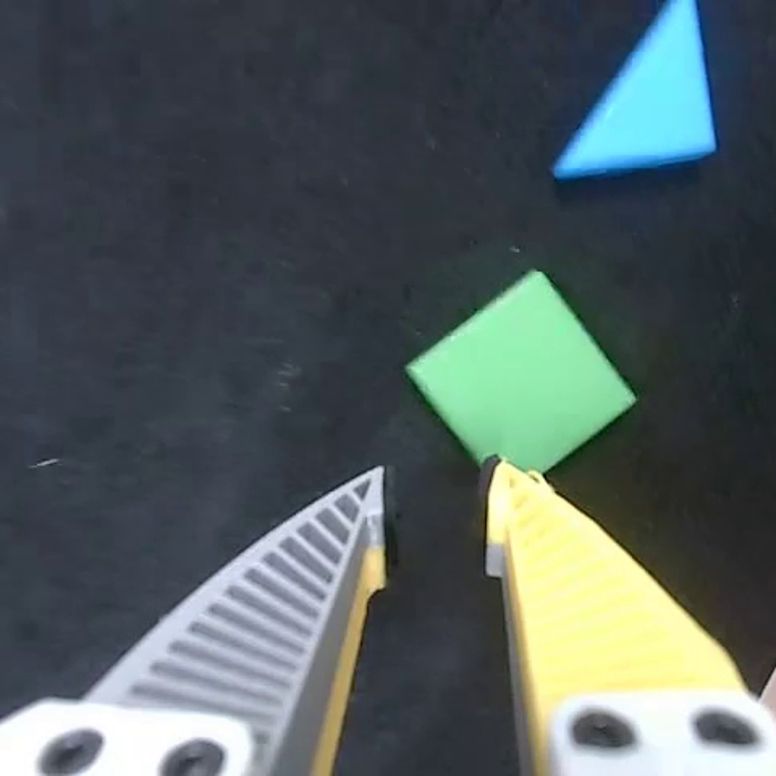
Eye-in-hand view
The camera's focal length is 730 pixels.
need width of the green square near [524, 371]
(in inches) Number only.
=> 1.4
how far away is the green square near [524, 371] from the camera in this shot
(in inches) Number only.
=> 6.0
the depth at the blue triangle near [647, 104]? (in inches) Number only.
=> 6.1
